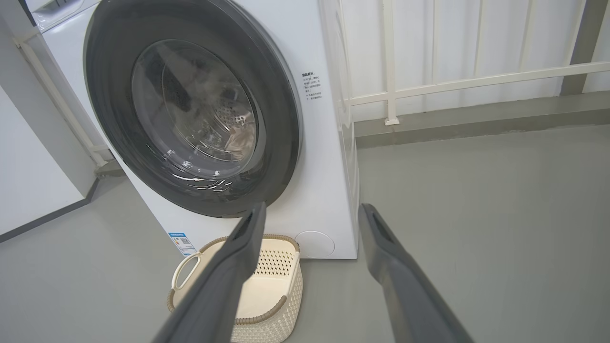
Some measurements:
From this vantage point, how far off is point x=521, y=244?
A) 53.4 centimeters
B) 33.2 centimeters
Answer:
A) 53.4 centimeters
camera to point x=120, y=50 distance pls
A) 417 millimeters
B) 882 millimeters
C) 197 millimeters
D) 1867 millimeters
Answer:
A) 417 millimeters
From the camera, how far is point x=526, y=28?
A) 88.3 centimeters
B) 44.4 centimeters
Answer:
A) 88.3 centimeters
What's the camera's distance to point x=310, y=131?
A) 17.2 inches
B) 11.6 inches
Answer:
A) 17.2 inches
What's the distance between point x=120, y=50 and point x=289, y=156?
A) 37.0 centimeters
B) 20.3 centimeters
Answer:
A) 37.0 centimeters
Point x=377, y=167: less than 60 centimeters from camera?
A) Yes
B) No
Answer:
B) No
